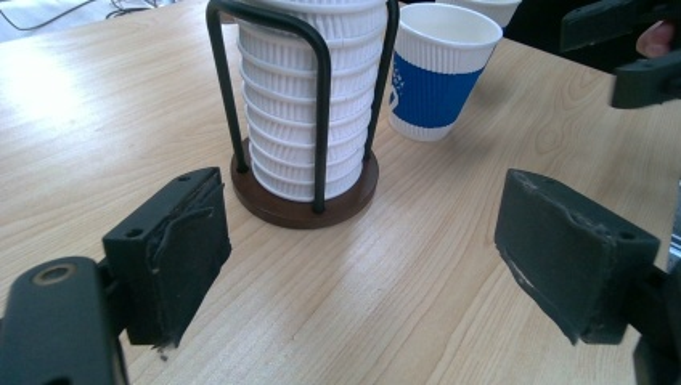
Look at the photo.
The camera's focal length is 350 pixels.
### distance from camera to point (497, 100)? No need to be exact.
about 15 inches

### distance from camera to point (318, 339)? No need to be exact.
about 7 inches

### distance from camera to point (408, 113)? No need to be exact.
about 11 inches

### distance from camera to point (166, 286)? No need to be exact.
about 3 inches

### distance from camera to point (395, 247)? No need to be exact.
about 9 inches

